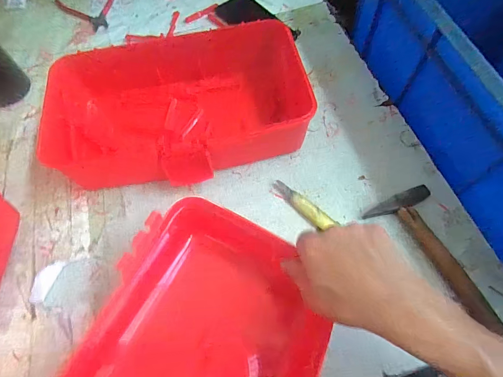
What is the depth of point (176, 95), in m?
0.431
